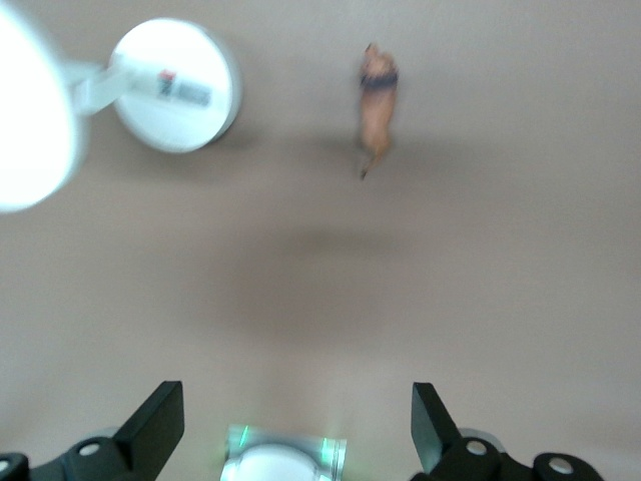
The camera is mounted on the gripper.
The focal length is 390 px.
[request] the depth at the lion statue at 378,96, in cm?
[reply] ~34.1 cm
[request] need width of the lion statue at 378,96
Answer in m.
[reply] ~0.031 m
